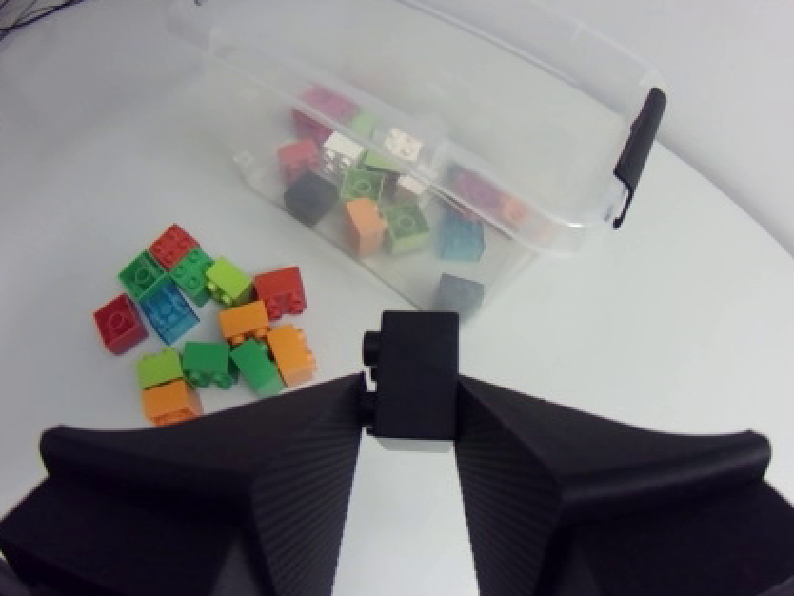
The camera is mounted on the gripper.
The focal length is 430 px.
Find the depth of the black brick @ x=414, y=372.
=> It's about 9.7 centimeters away.
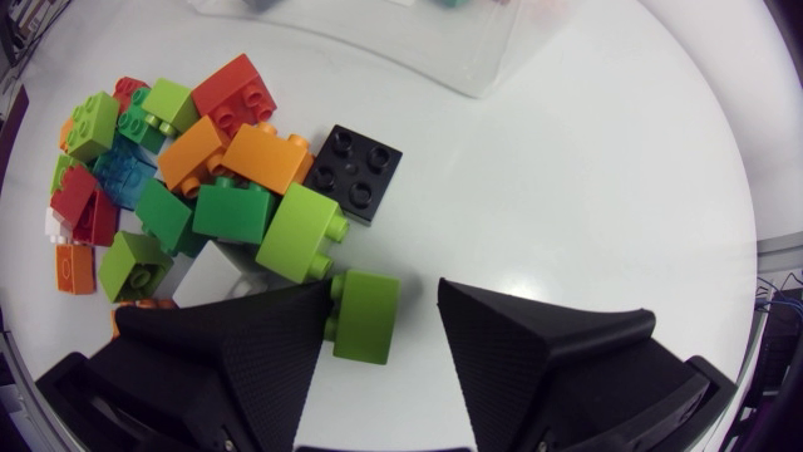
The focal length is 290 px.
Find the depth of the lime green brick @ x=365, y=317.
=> It's about 9.1 centimeters away.
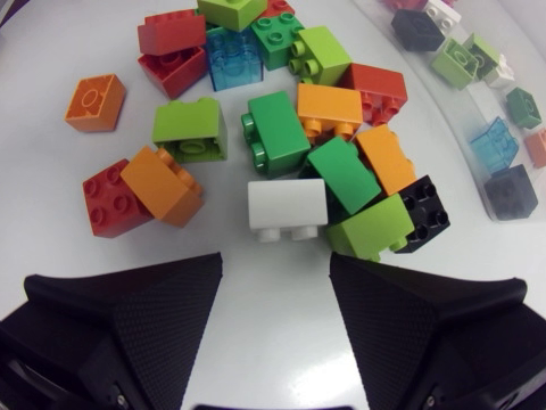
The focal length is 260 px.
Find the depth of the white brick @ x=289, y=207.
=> It's about 10.3 centimeters away.
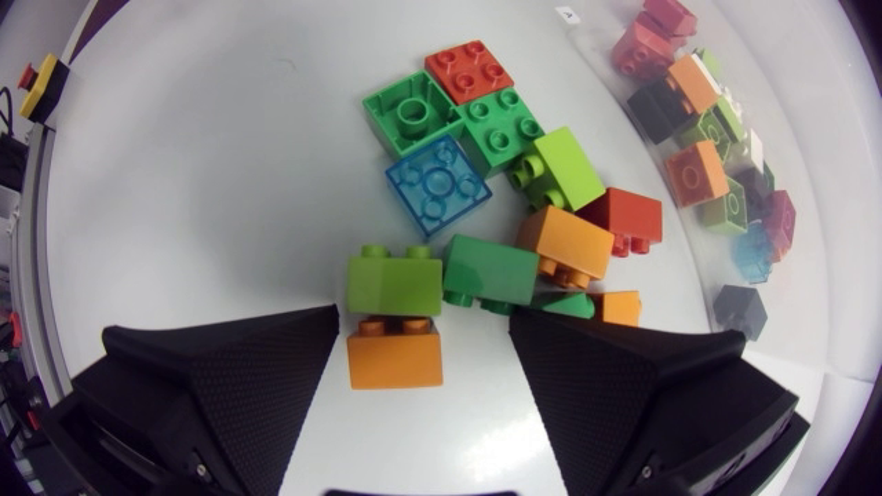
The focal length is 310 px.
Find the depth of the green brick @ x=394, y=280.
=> It's about 10.1 centimeters away.
